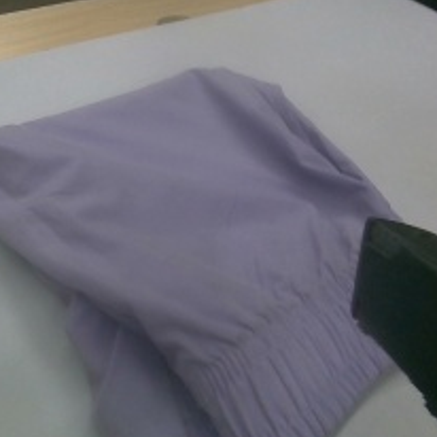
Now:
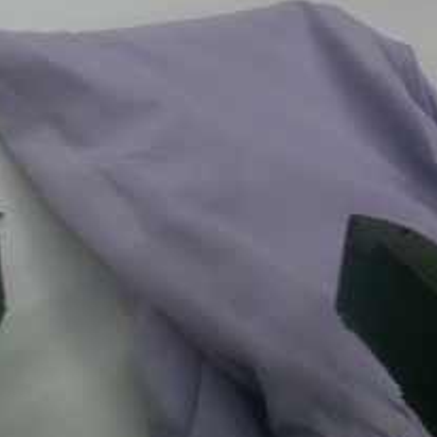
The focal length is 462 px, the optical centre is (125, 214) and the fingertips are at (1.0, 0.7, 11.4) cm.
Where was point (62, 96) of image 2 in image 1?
[5, 166]
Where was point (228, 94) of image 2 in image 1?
[133, 146]
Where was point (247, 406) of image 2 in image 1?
[158, 361]
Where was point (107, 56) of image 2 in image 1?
[41, 134]
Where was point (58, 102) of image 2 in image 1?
[2, 171]
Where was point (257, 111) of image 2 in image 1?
[157, 154]
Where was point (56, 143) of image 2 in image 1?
[4, 198]
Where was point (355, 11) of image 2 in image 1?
[240, 66]
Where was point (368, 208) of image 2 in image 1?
[258, 208]
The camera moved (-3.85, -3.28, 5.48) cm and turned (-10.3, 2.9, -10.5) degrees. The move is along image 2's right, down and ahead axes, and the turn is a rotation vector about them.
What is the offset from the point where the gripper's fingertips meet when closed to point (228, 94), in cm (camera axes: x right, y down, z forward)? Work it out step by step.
Match in image 1: (133, 146)
Lens distortion: small
Without the rotation = (133, 146) rotated by (10.3, -2.9, 10.5) degrees = (130, 59)
Disparity in x = 130 - 228 = -98 px
Pixels from centre = 130 - 125 = 5 px
Depth = (focal length * move right - pixels from centre * move ahead) / disparity = (462 * (-3.85) - 5 * 5.48) / (-98) = (-1778.7 - 27.4) / (-98) = -1806.1 / (-98) = 18.4 cm
Right of the camera = (x - centre x) * depth / focal length = (228 - 125) * 18.4 / 462 = 4.1 cm
Down from the camera = (y - centre y) * depth / focal length = (94 - 214) * 18.4 / 462 = -4.8 cm
Offset = (right, down, depth) - fingertips = (4.1, -4.8, 18.4) - (1.0, 0.7, 11.4) = (3.1, -5.5, 7.0) cm
Would the fingertips close on that exact spot? no
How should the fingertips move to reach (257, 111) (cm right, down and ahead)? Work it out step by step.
Match in image 1: (157, 154)
Lens distortion: small
Without the rotation = (157, 154) rotated by (10.3, -2.9, 10.5) degrees = (153, 72)
Disparity in x = 153 - 257 = -104 px
Pixels from centre = 153 - 125 = 28 px
Depth = (focal length * move right - pixels from centre * move ahead) / disparity = (462 * (-3.85) - 28 * 5.48) / (-104) = (-1778.7 - 153.44) / (-104) = -1932.14 / (-104) = 18.6 cm
Right of the camera = (x - centre x) * depth / focal length = (257 - 125) * 18.6 / 462 = 5.3 cm
Down from the camera = (y - centre y) * depth / focal length = (111 - 214) * 18.6 / 462 = -4.1 cm
Offset = (right, down, depth) - fingertips = (5.3, -4.1, 18.6) - (1.0, 0.7, 11.4) = (4.3, -4.8, 7.2) cm
Would the fingertips close on that exact spot? no
